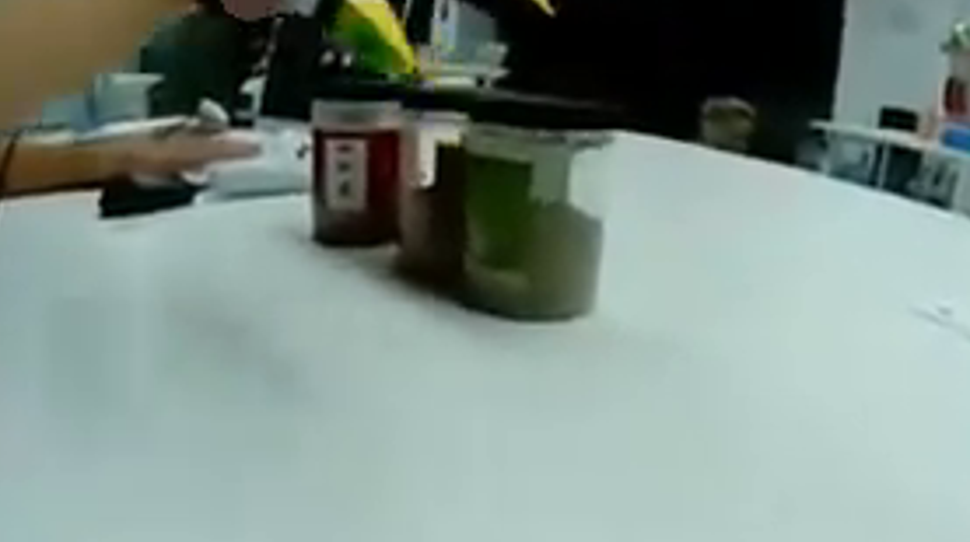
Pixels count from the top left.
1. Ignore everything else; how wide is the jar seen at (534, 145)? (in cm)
7.6cm
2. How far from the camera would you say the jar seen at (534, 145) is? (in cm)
38.2cm
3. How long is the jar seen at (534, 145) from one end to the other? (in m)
0.120m
